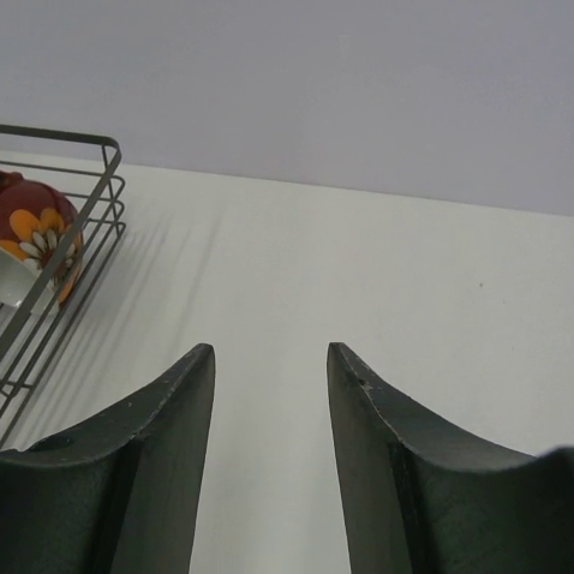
> On which side of the flower near [40, 234] does the gripper appear in the picture, right or left?
right
> Hey, if I nudge the gripper 9 inches forward, are the fingertips going to end up short of the red flower-patterned cup near [16, 226]?
no
> Assuming the gripper stays put, which way should the red flower-patterned cup near [16, 226] be moved to align with it? Answer left or right.
right
